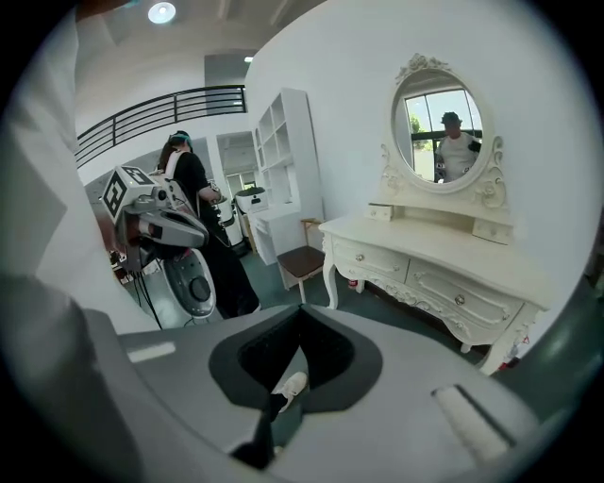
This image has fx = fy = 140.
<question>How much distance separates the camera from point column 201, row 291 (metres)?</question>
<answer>0.688 metres.</answer>
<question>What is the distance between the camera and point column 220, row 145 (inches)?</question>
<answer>117.4 inches.</answer>
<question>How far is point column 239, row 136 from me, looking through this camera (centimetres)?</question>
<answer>282.2 centimetres.</answer>
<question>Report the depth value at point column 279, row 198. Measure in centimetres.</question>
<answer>192.7 centimetres.</answer>
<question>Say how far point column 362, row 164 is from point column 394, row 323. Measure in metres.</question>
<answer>1.217 metres.</answer>
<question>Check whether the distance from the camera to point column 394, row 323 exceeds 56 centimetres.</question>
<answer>Yep.</answer>
